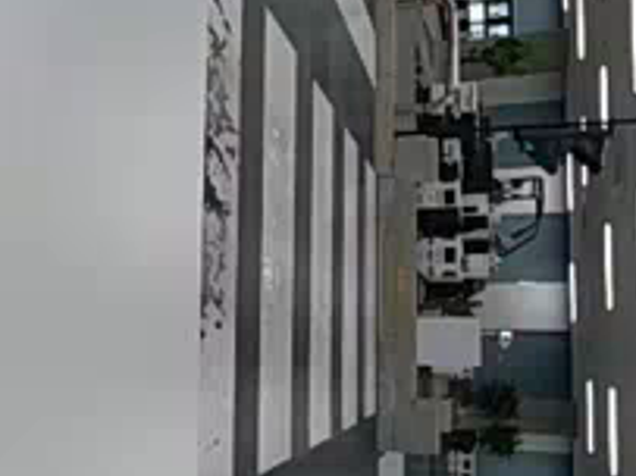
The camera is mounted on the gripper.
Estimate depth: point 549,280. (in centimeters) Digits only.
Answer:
1370.8
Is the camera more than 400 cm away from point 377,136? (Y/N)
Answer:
Y
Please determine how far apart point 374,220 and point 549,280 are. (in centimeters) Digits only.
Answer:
827.6
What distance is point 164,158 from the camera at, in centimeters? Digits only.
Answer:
56.5
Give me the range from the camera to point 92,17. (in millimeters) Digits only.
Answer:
466
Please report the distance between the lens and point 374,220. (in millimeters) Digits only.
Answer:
6456
